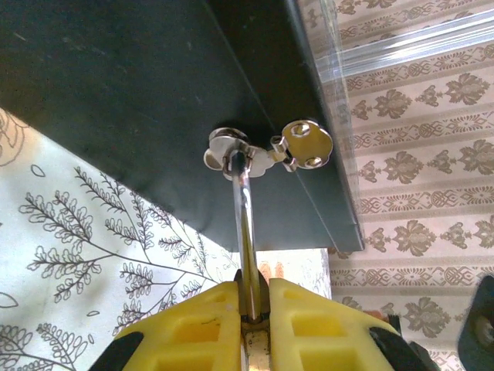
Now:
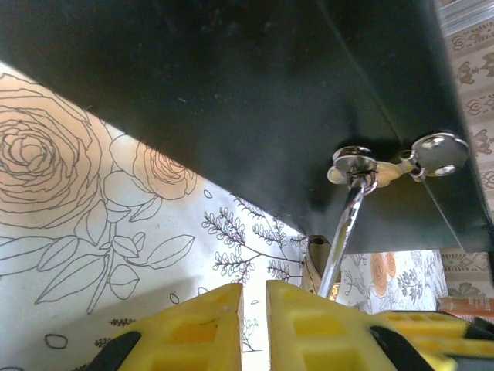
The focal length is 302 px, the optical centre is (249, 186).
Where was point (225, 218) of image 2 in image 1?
[63, 205]
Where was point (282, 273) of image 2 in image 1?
[141, 280]
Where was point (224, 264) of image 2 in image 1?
[49, 263]
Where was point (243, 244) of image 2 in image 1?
[87, 240]
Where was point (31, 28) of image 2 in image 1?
out of view
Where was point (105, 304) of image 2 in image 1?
out of view
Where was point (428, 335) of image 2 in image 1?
hidden
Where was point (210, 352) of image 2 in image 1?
on the gripper
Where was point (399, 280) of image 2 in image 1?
hidden
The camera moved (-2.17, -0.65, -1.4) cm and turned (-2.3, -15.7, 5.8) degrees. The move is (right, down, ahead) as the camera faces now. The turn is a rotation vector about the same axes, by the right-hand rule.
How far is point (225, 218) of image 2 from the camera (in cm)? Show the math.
Same point in image 1: (63, 205)
Lens distortion: small
Corrected for the turn = (63, 205) rotated by (2.3, 15.7, -5.8) degrees = (165, 204)
Disparity in x = 165 - 225 = -60 px
Pixels from centre = 165 - 249 = -84 px
Depth = (focal length * move right - pixels from centre * move ahead) / disparity = (302 * (-2.17) - (-84) * (-1.4)) / (-60) = (-655.34 - 117.6) / (-60) = -772.94 / (-60) = 12.9 cm
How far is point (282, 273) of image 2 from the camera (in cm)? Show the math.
Same point in image 1: (141, 280)
Lens distortion: small
Corrected for the turn = (141, 280) rotated by (2.3, 15.7, -5.8) degrees = (237, 268)
Disparity in x = 237 - 282 = -45 px
Pixels from centre = 237 - 249 = -12 px
Depth = (focal length * move right - pixels from centre * move ahead) / disparity = (302 * (-2.17) - (-12) * (-1.4)) / (-45) = (-655.34 - 16.8) / (-45) = -672.14 / (-45) = 14.9 cm
